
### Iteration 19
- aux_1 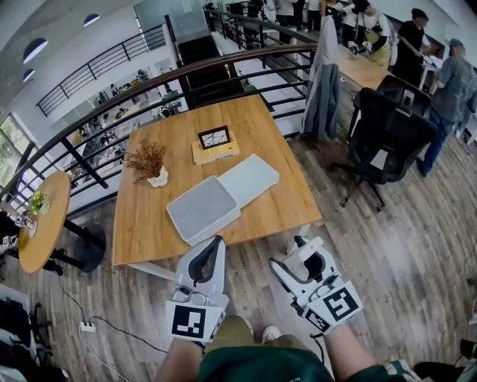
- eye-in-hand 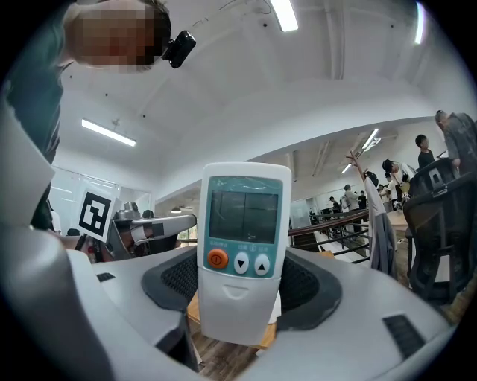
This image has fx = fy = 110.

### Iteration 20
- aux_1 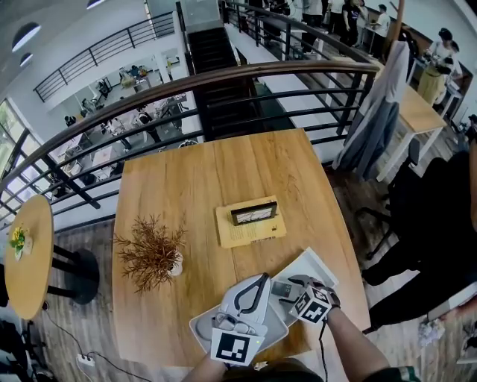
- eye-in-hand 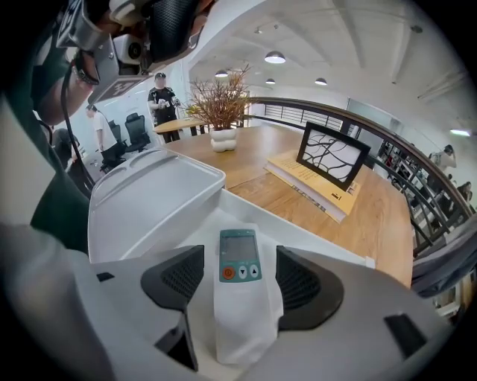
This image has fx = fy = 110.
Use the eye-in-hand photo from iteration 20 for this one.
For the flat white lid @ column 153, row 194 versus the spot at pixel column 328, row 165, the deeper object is the spot at pixel column 328, row 165.
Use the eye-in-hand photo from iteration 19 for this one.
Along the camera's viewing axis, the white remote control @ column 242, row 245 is 78 mm out.
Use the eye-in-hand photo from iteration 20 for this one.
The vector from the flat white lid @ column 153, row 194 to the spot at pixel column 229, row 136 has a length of 320 mm.
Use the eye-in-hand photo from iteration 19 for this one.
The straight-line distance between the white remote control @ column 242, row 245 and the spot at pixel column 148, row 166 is 3827 mm.
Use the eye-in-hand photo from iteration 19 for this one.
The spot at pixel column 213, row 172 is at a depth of 88 mm.
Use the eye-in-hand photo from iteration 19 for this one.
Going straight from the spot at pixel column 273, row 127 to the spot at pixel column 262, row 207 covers 1970 mm.
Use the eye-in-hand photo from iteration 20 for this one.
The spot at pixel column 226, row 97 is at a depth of 278 mm.
